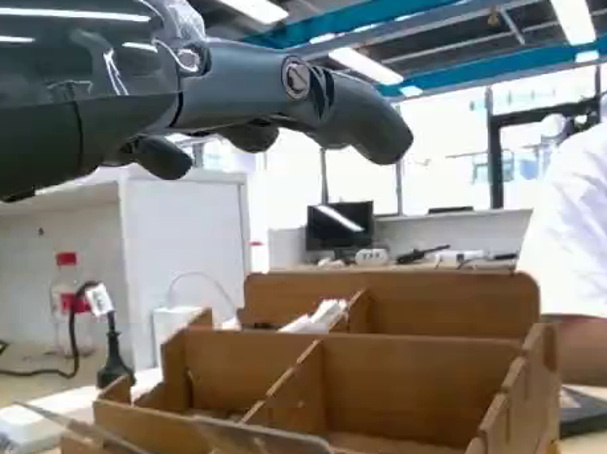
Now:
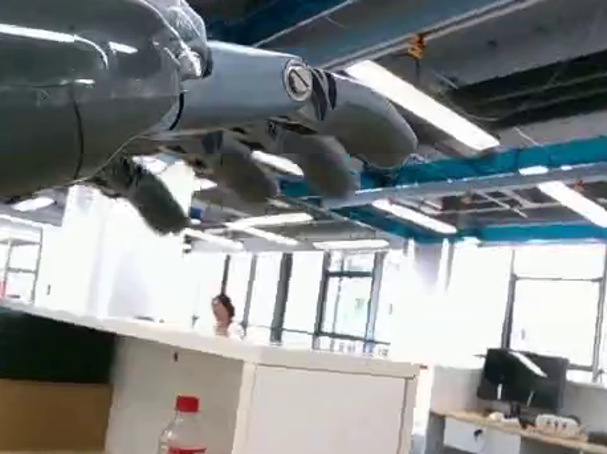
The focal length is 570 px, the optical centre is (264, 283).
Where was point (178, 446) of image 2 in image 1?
[67, 291]
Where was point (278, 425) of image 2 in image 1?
[154, 223]
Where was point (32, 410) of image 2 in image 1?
out of view
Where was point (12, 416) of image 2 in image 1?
out of view
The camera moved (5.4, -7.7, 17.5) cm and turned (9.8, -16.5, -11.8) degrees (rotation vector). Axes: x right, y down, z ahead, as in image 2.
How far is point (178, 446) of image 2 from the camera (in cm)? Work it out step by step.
Match in image 1: (67, 291)
Lens distortion: small
With the camera's turn undone = (67, 291) rotated by (-9.8, 16.5, 11.8) degrees = (229, 364)
Shift in y = 364 - 446 = -82 px
Pixels from centre = 364 - 283 = 81 px
Depth = (focal length * move down - pixels from centre * move ahead) / shift = (570 * (-7.7) - 81 * 17.5) / (-82) = (-4389 - 1417.5) / (-82) = -5806.5 / (-82) = 70.8 cm
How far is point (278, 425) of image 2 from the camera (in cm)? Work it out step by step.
Match in image 1: (154, 223)
Lens distortion: small
With the camera's turn undone = (154, 223) rotated by (-9.8, 16.5, 11.8) degrees = (323, 317)
Shift in y = 317 - 425 = -108 px
Pixels from centre = 317 - 283 = 34 px
Depth = (focal length * move down - pixels from centre * move ahead) / shift = (570 * (-7.7) - 34 * 17.5) / (-108) = (-4389 - 595) / (-108) = -4984 / (-108) = 46.1 cm
